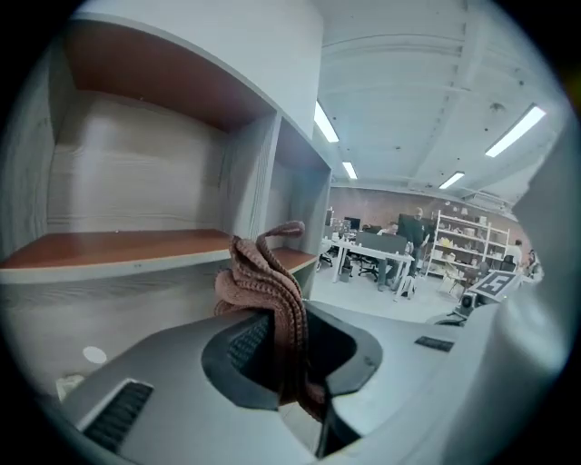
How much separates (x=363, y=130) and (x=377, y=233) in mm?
1940

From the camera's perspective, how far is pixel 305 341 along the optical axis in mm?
85

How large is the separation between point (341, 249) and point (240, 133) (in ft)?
8.261

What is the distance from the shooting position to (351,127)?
2.044 meters

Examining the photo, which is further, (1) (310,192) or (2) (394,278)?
(2) (394,278)

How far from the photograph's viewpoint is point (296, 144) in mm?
272

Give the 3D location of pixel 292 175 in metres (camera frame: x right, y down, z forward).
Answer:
(0.010, -0.190, 0.447)

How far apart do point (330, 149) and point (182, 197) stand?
3.573m

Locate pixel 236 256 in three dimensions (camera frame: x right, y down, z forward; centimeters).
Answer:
(-3.9, 1.8, 9.6)

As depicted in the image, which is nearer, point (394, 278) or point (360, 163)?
point (394, 278)

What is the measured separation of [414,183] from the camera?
10.628ft

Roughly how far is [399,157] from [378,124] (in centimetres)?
126.4

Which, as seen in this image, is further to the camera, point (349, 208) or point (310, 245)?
point (349, 208)

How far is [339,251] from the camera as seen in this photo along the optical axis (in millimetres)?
2484

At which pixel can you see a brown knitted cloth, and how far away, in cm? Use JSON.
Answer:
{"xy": [264, 281], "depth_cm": 8.9}

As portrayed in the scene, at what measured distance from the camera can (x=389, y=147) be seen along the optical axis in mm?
2260

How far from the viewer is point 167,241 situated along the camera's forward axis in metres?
0.139

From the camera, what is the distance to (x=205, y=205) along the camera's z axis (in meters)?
0.239

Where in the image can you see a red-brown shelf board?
(119, 244)
